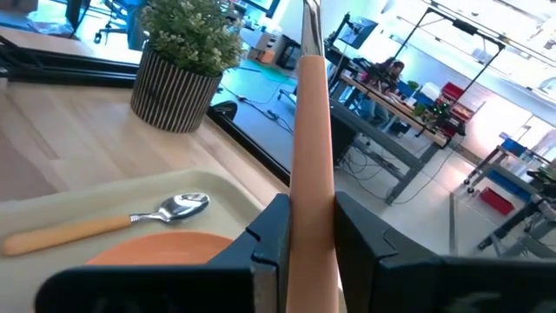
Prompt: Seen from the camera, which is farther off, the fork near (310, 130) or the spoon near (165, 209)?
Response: spoon

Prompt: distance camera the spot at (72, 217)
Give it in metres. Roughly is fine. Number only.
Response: 0.27

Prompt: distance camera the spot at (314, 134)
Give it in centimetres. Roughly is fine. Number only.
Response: 11

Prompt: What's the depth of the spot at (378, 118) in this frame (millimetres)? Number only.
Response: 3580

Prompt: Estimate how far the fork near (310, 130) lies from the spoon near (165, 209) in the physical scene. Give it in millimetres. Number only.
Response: 278

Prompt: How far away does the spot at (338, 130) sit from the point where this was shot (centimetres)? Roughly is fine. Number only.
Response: 294

